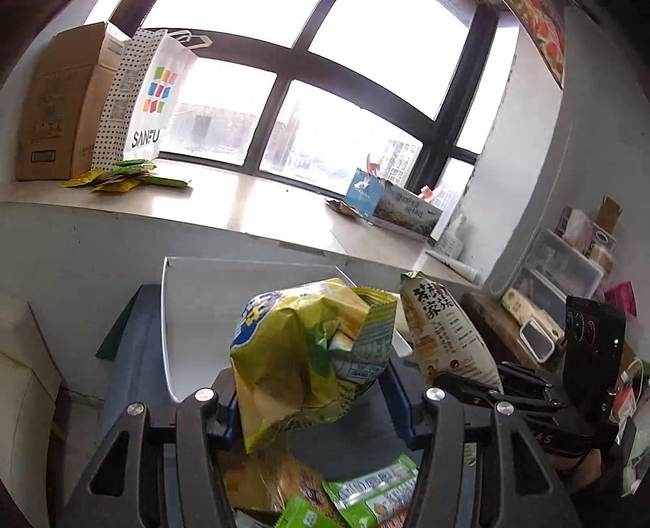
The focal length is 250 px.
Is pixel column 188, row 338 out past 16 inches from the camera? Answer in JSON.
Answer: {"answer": false}
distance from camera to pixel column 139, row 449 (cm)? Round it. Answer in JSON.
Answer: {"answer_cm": 5}
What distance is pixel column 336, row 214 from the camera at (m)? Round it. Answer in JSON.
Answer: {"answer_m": 0.75}
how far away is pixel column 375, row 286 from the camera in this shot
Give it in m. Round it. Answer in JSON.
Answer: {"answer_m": 0.55}
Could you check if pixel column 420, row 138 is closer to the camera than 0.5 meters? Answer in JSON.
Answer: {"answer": false}
